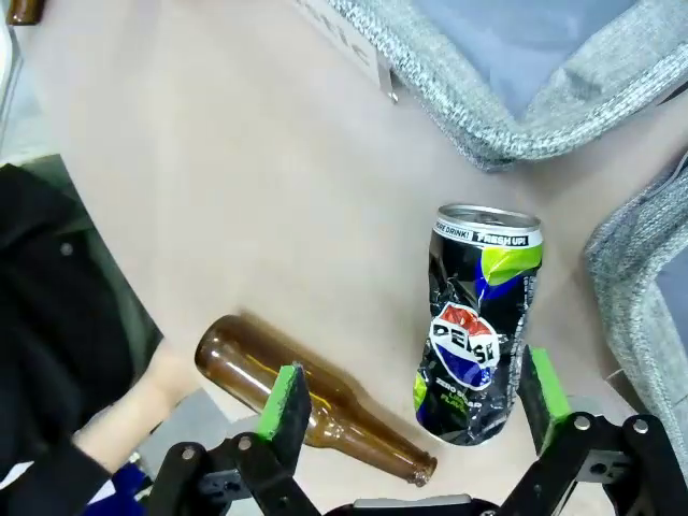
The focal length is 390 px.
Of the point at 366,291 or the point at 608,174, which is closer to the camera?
the point at 608,174

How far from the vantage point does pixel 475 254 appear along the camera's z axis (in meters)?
0.165

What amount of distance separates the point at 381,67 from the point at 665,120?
0.163 m

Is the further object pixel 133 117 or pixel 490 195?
pixel 133 117

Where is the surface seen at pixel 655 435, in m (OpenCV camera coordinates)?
(0.084, 0.046, 0.073)

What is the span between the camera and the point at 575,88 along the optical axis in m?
0.145

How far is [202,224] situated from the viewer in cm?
29.4

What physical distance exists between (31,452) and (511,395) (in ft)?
1.505

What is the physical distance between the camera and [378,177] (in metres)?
0.229

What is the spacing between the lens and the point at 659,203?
13.6 cm

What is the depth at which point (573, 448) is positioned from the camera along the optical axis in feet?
0.260

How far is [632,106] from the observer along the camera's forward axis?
0.080 meters

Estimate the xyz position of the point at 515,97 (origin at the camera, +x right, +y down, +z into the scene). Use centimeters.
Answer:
(8.6, -8.3, 17.0)

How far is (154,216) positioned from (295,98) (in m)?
0.171

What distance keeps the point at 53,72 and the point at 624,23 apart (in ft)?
1.743

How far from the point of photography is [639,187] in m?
0.168

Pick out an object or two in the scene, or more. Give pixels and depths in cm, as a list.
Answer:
- dark blue-black can (476, 325): 18.2 cm

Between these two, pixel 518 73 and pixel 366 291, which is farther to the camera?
pixel 366 291
